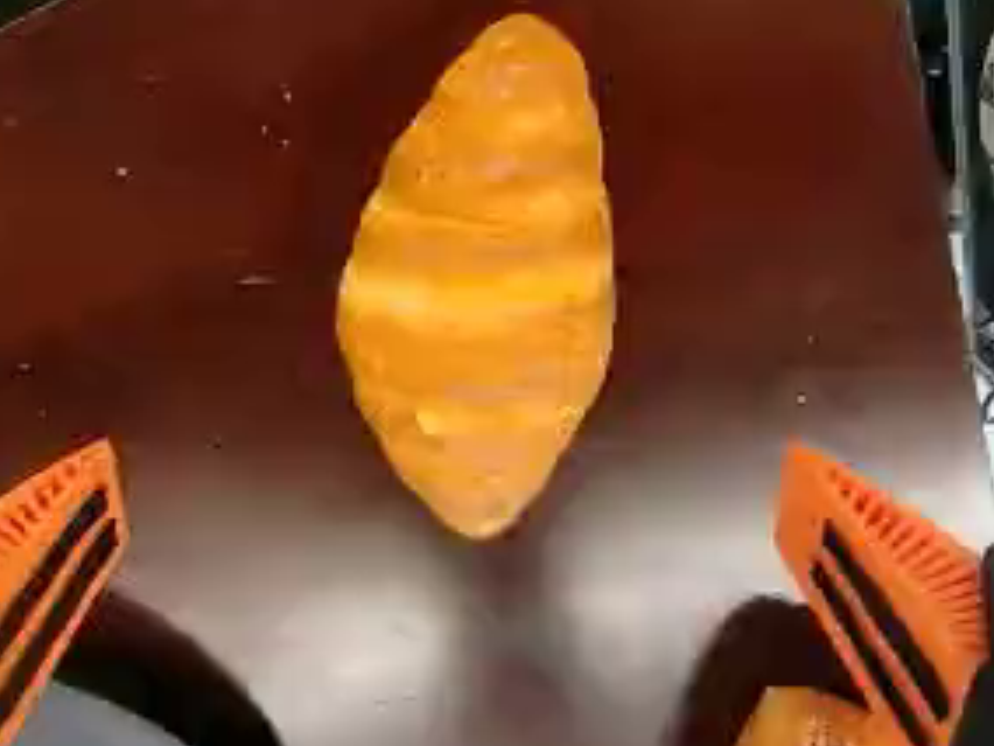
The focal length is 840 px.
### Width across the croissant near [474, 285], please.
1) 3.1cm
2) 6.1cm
2) 6.1cm

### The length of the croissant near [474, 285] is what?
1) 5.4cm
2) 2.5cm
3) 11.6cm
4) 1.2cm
3) 11.6cm

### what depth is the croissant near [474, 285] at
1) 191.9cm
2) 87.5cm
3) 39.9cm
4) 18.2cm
4) 18.2cm

